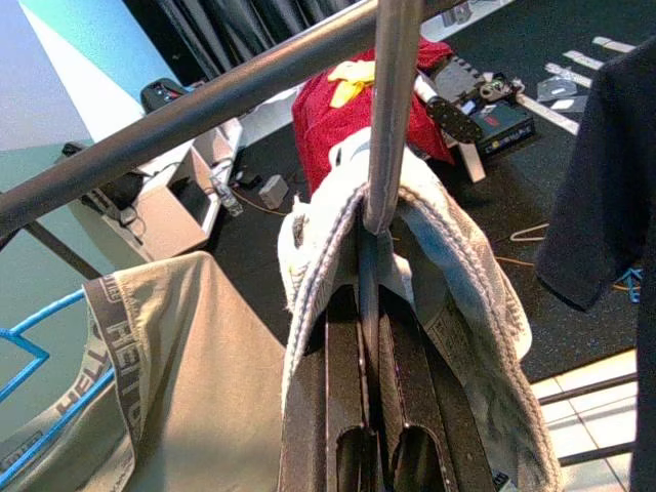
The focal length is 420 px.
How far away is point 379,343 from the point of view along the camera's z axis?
7.8cm

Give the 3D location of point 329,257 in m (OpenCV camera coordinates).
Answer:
(0.000, 0.003, 0.083)

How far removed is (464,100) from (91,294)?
1.23m

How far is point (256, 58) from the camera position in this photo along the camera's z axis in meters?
0.18

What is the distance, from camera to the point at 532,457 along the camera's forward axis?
0.10 m

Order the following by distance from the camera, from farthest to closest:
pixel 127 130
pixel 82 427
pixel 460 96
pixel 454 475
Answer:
pixel 460 96 > pixel 82 427 > pixel 127 130 > pixel 454 475

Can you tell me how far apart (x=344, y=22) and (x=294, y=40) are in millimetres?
23

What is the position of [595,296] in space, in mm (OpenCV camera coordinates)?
(287, 61, 449)

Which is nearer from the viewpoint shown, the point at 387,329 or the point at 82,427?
the point at 387,329

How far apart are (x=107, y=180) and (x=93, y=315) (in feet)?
0.50

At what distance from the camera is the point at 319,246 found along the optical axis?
0.08 meters

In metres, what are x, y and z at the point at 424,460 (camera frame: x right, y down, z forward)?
(0.015, 0.034, 0.064)

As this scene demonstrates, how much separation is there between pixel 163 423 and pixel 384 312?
1.085ft

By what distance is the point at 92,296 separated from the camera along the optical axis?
1.044 ft

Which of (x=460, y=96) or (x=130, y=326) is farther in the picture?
(x=460, y=96)

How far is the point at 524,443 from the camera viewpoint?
0.10 metres

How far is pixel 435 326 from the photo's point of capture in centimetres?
10.4

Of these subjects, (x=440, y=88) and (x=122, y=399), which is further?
(x=440, y=88)

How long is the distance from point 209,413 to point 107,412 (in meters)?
0.08

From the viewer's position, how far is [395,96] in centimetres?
6.3

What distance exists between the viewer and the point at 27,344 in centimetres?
31.7

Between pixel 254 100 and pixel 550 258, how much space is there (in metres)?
0.40

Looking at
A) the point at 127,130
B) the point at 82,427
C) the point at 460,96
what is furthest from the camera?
the point at 460,96
